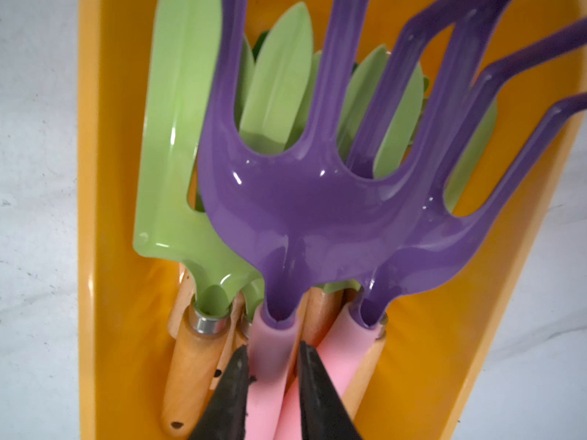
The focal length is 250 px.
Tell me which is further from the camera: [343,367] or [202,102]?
[343,367]

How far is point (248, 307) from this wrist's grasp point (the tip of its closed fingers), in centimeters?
2.4

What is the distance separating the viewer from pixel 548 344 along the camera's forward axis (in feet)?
0.73

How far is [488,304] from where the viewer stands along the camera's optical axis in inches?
4.36

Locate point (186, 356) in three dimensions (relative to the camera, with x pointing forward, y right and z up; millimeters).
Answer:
(104, -47, -55)

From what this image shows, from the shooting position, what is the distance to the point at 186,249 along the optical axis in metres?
0.09

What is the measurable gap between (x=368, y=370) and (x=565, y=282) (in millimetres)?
194

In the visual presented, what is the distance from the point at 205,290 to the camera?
0.10 metres

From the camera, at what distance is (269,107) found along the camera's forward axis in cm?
7.9

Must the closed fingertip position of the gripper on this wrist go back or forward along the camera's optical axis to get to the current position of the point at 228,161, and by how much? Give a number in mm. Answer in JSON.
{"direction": "back", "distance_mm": 21}

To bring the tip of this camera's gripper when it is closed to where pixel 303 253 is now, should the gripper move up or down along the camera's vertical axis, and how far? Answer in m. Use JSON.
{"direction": "up", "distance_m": 0.040}

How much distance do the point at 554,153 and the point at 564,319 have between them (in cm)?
20.5

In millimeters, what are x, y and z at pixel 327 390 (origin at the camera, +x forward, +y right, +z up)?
(72, 9, -46)

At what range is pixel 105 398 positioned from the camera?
0.09m

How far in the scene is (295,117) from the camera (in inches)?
3.20

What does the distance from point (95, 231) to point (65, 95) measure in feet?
0.30

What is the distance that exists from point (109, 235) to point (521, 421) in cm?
35.6

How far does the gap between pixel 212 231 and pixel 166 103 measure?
0.04 meters

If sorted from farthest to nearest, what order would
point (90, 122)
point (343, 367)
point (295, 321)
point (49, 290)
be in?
1. point (49, 290)
2. point (343, 367)
3. point (295, 321)
4. point (90, 122)

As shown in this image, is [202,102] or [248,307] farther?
[248,307]

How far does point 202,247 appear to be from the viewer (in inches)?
3.65

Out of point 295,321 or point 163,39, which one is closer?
point 163,39

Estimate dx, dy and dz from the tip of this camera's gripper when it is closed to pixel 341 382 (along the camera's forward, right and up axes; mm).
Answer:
(15, 27, -16)

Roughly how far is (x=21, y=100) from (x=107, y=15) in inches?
3.92

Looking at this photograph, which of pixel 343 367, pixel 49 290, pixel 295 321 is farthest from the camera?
pixel 49 290

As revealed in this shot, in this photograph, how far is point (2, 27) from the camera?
0.10 meters

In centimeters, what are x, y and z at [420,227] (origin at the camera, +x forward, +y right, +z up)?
(9.8, 4.8, -0.3)
